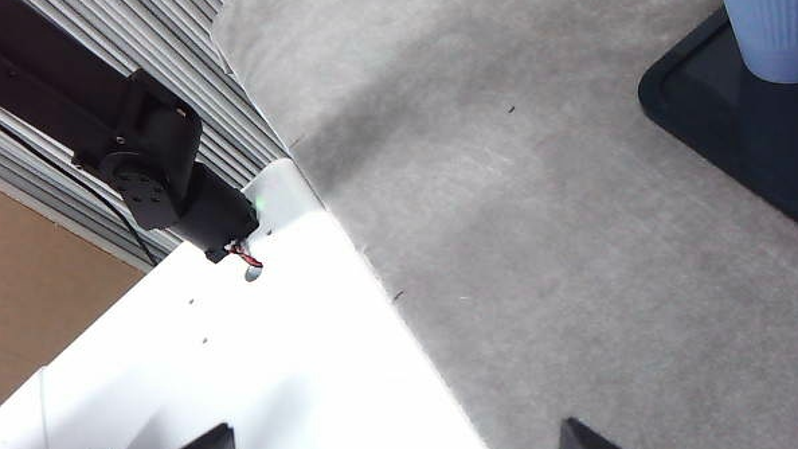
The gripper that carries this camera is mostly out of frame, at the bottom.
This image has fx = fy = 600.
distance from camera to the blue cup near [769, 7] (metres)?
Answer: 0.284m
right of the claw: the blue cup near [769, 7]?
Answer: Yes
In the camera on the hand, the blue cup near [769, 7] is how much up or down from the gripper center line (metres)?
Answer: 0.095m up
